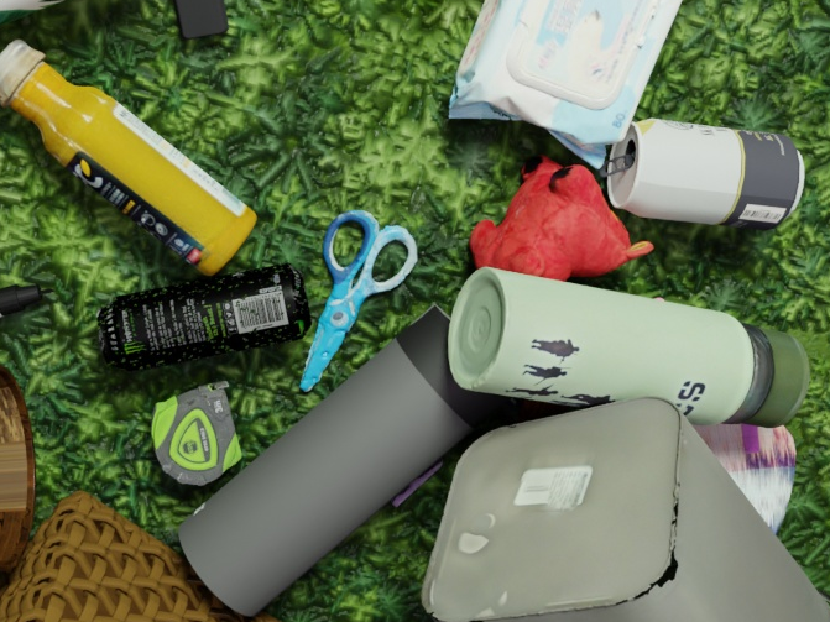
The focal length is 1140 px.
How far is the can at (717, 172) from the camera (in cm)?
75.4
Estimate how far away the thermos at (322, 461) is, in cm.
77.7
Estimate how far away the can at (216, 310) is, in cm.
75.6
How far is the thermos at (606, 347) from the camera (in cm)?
72.2
